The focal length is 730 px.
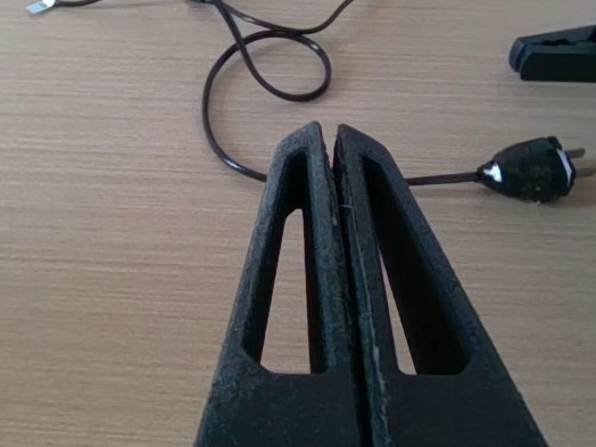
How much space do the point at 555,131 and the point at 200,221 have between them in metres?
0.203

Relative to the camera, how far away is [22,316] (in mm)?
319

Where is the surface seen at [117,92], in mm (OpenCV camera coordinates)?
(-104, -75, 413)

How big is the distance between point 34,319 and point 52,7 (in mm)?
239

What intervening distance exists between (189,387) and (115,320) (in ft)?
0.154

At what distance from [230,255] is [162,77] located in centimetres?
13.8

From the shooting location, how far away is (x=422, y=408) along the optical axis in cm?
7.9

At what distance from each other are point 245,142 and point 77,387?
15.6 centimetres

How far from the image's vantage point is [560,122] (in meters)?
0.413

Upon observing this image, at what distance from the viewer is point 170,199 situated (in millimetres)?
364

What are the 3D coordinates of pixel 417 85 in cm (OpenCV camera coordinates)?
(7.0, -8.1, 42.8)

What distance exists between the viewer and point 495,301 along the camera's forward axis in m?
0.338

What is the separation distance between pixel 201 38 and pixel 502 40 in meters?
0.187

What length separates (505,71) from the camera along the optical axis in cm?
43.9

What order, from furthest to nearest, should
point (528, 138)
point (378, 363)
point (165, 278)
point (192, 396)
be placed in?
point (528, 138) > point (165, 278) > point (192, 396) > point (378, 363)

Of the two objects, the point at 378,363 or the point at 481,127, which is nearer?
the point at 378,363

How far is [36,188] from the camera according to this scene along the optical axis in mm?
366

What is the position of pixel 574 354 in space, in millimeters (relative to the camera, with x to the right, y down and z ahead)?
(119, 56, 323)

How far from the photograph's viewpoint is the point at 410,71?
1.432 ft

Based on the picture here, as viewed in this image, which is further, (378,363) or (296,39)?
(296,39)

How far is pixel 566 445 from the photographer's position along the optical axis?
297 mm

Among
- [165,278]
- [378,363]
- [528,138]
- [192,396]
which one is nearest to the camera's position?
[378,363]

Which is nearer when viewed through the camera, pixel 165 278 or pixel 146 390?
pixel 146 390
